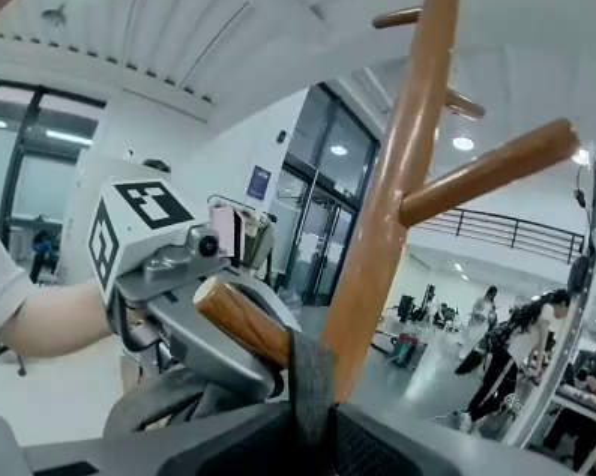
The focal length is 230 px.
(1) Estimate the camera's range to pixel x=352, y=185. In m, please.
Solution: 5.119 metres.
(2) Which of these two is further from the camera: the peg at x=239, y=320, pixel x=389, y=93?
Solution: Pixel x=389, y=93.
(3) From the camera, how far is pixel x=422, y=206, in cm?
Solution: 11.4 centimetres.
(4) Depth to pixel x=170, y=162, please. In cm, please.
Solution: 251.2 centimetres.
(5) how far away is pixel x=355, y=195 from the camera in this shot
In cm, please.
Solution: 517.8 centimetres.
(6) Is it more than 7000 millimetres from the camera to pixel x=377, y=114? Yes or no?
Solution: No.
